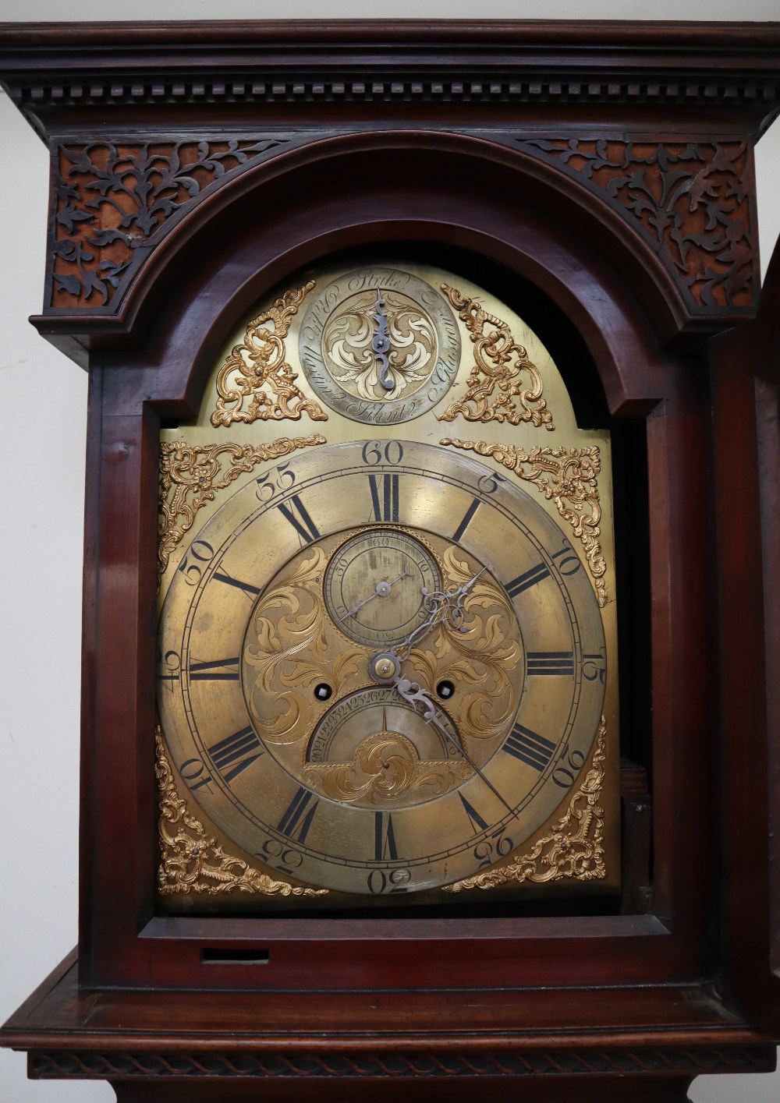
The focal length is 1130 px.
> depth from camera for point (746, 590)
About 68.6 cm.
> depth of point (218, 500)
About 75.6 cm.
> Give the depth of the brass clock dial at (381, 666) relative to the camera.
About 74.6 cm.
> If I'm looking through this camera, how far away is point (290, 203)?
About 74.5 cm.
> Camera distance of point (307, 592)?
About 75.5 cm.
> In the actual world, point (307, 592) is how far from the brass clock dial at (381, 666)?
About 7.0 cm.
> Point (746, 590) is how far from point (218, 500)?
About 34.5 cm.
